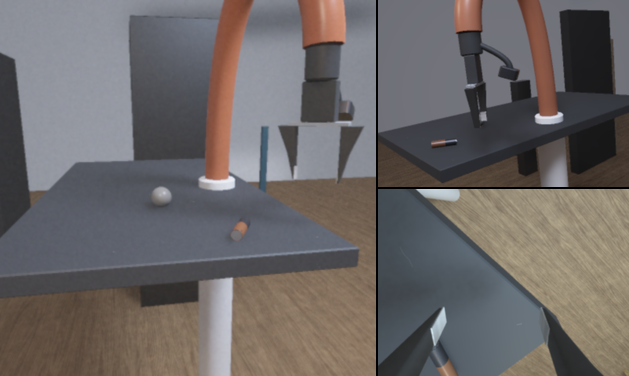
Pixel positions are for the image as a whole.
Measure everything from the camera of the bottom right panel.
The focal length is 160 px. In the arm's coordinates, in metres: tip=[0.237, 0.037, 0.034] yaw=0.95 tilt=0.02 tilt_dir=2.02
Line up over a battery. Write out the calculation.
Battery: pixel (444, 364)
Where the gripper would land: (495, 276)
Offset right in the image ~ -0.067 m
Offset up in the image ~ -0.117 m
Image right, in the arm's axes = (cos(yaw), sin(yaw)) = (cos(0.95), sin(0.95)) = (0.582, 0.813)
Image up, in the arm's axes = (-sin(yaw), cos(yaw)) = (-0.813, 0.582)
Move = offset right * image right + offset up * image up = -0.067 * (0.582, 0.813) + (-0.117) * (-0.813, 0.582) = (0.056, -0.123) m
Goal = tip + move = (0.237, 0.037) + (0.056, -0.123) = (0.293, -0.086) m
Length of the move = sqrt(0.056**2 + (-0.123)**2) = 0.135 m
Lined up already (within 0.02 m)? 0.135 >= 0.02, so no
